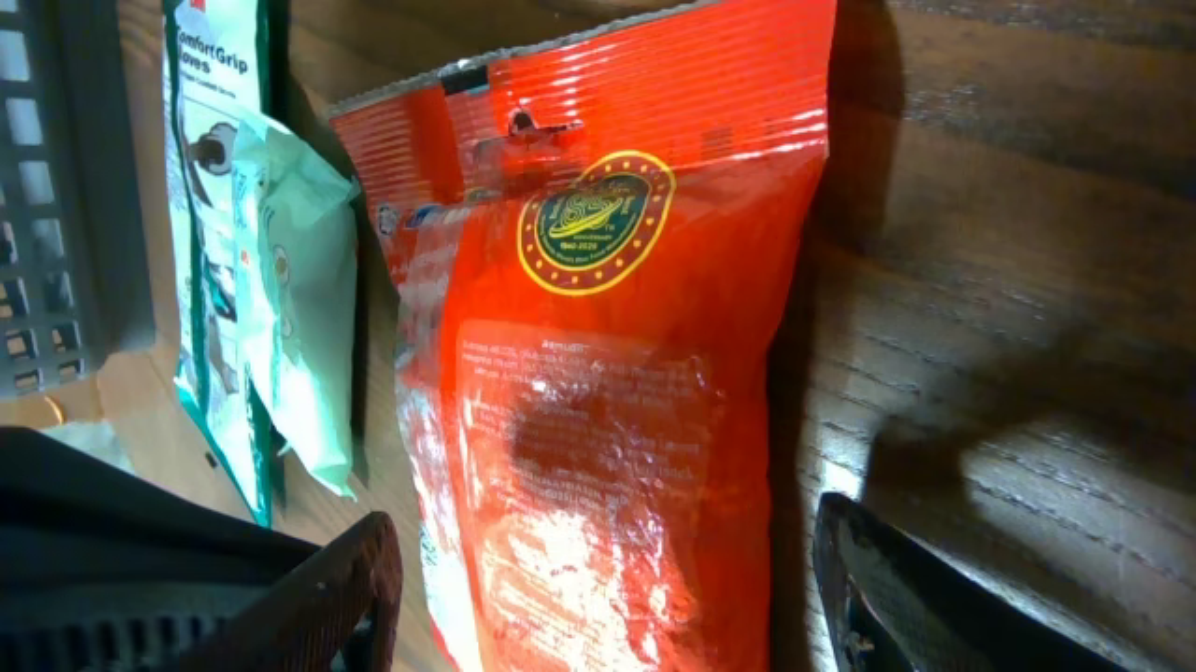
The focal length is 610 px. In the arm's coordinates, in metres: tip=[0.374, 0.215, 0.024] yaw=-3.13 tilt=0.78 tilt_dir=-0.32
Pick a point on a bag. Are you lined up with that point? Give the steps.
Bag: at (591, 167)
Going straight down, the gripper lands at: (625, 535)
Offset right in the image ≈ -0.021 m
Offset up in the image ≈ 0.061 m
Image right, in the arm's axes = (cos(yaw), sin(yaw)) = (cos(-3.13), sin(-3.13)) = (-1.000, -0.012)
Image up, in the arm's axes = (-sin(yaw), cos(yaw)) = (0.012, -1.000)
Move = offset right × image right + offset up × image up = -0.021 × (-1.000, -0.012) + 0.061 × (0.012, -1.000) = (0.022, -0.061) m
New position = tip + move = (0.374, 0.215) + (0.022, -0.061) = (0.396, 0.154) m
Length of the move = √(0.022² + (-0.061)²) = 0.065 m
Lined up (within 0.02 m)? 0.065 ≥ 0.02, so no
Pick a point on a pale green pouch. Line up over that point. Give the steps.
Pale green pouch: at (292, 195)
Going straight down, the gripper lands at: (625, 535)
Offset right in the image ≈ -0.139 m
Offset up in the image ≈ 0.058 m
Image right, in the arm's axes = (cos(yaw), sin(yaw)) = (cos(-3.13), sin(-3.13)) = (-1.000, -0.012)
Image up, in the arm's axes = (-sin(yaw), cos(yaw)) = (0.012, -1.000)
Move = offset right × image right + offset up × image up = -0.139 × (-1.000, -0.012) + 0.058 × (0.012, -1.000) = (0.140, -0.056) m
New position = tip + move = (0.374, 0.215) + (0.140, -0.056) = (0.514, 0.159) m
Length of the move = √(0.140² + (-0.056)²) = 0.151 m
Lined up before the move (within 0.02 m)? 0.151 ≥ 0.02, so no
